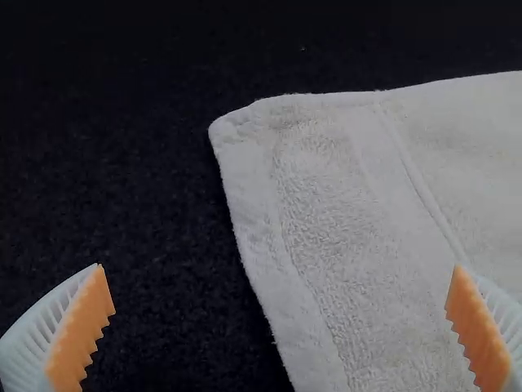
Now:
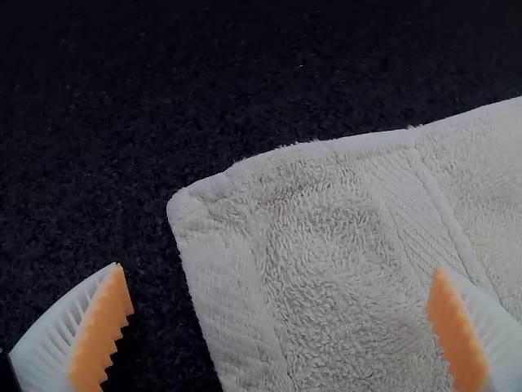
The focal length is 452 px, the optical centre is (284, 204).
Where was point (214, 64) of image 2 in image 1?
[242, 46]
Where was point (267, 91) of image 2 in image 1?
[277, 64]
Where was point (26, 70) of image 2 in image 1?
[102, 42]
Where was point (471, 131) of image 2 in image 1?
[425, 96]
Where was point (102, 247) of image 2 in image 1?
[162, 152]
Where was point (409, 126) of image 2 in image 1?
[376, 90]
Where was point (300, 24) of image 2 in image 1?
[303, 21]
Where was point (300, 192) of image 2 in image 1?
[297, 125]
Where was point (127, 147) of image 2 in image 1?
[181, 94]
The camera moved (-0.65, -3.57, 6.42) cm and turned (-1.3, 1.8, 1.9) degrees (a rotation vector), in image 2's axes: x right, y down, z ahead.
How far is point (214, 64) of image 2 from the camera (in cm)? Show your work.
In image 1: (242, 46)
Lens distortion: too large to triangulate
Depth by eye ≈ 15.2 cm
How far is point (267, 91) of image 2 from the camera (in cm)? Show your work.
In image 1: (277, 64)
Lens distortion: too large to triangulate
Depth by eye ≈ 15.0 cm
